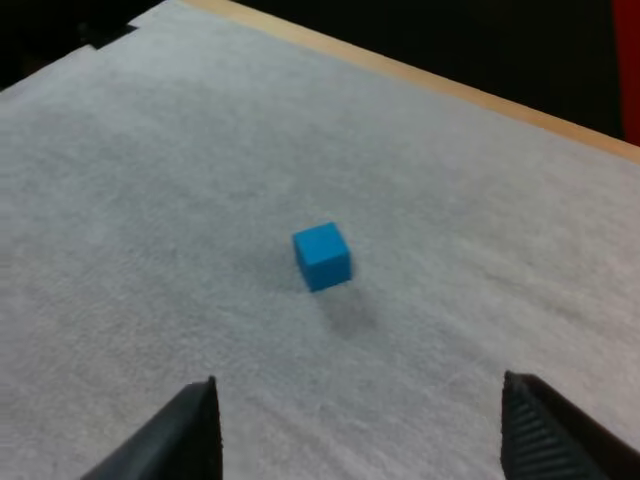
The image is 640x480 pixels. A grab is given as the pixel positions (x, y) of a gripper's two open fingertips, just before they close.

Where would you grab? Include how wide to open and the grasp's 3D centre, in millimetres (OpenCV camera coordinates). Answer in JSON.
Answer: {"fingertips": [[289, 276], [353, 255]], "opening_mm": 62, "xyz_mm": [-5, 15, 548]}

